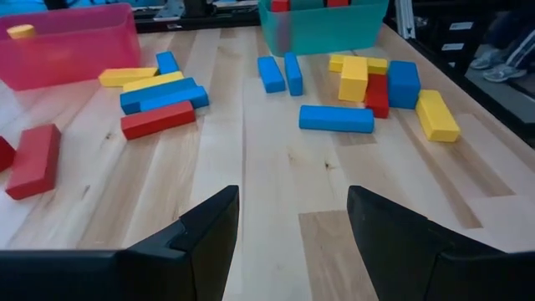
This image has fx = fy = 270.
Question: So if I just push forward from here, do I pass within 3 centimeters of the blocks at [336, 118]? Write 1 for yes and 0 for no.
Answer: 0

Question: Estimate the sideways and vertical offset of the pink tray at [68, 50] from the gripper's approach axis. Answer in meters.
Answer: 0.280 meters left, then 0.062 meters up.

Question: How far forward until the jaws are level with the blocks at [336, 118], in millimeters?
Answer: 175 millimeters.

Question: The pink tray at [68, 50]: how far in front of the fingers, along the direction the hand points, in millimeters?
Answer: 283 millimeters.

